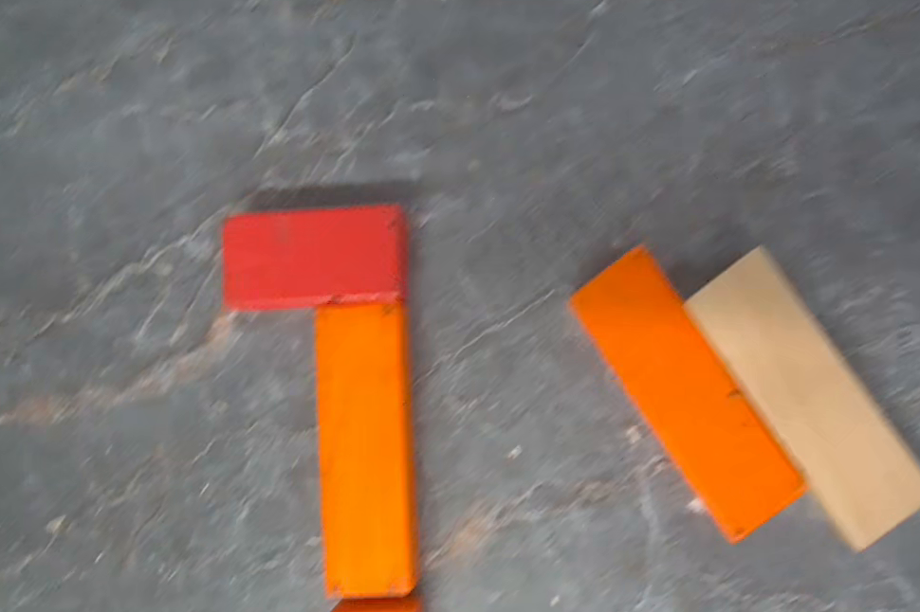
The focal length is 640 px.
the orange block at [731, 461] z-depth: 20.4cm
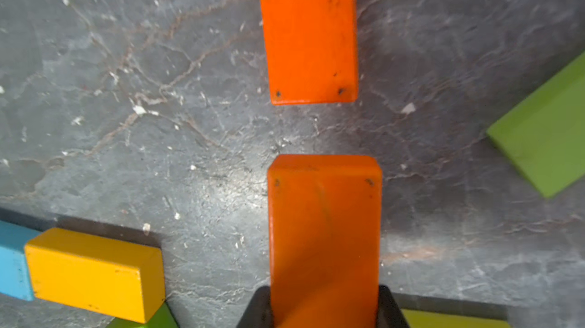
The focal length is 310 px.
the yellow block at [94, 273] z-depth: 14.0cm
